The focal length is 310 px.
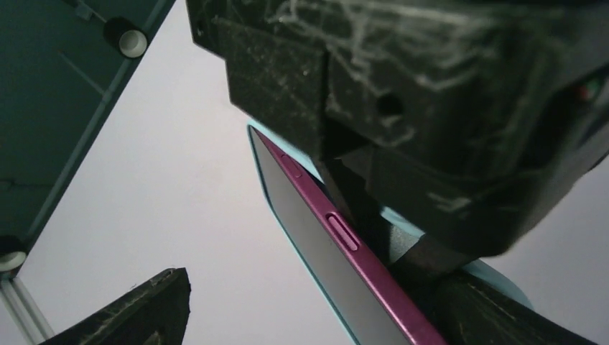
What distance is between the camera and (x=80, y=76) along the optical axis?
1623mm

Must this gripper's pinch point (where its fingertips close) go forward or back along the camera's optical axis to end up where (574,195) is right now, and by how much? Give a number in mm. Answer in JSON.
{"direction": "forward", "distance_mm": 259}

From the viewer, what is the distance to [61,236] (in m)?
0.637

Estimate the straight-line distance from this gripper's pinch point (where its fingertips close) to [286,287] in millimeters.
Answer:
395

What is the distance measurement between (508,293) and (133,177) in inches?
24.90

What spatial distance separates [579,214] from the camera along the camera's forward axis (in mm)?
351

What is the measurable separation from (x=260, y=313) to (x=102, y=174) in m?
0.421

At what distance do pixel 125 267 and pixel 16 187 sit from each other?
5.188ft

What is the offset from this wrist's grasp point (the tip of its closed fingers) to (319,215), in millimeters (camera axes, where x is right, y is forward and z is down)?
(3, 13, -19)

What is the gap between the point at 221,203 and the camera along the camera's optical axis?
1.687 feet

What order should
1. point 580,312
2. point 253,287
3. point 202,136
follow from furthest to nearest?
point 202,136
point 253,287
point 580,312

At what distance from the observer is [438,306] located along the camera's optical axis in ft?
0.303

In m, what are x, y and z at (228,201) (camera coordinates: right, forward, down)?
(-0.128, 0.510, 0.049)

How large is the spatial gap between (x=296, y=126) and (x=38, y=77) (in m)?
1.957

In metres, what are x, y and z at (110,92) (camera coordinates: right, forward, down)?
(-1.143, 1.800, -0.463)

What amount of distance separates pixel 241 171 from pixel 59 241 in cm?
45.1

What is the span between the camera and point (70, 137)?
175.3 cm

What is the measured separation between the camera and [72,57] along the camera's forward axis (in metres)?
1.539

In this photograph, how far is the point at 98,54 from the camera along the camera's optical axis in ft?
5.370

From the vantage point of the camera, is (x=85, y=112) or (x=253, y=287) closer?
(x=253, y=287)

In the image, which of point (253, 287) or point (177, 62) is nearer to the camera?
point (253, 287)

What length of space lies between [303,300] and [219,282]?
145 millimetres

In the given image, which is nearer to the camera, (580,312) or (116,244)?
(580,312)

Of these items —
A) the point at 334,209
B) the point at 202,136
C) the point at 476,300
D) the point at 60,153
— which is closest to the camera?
the point at 476,300

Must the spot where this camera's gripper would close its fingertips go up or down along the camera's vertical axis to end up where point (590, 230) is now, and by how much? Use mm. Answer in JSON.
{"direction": "down", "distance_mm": 32}

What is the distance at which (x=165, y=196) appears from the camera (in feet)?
1.819

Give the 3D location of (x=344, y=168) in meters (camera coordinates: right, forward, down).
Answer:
(0.012, 0.095, -0.001)
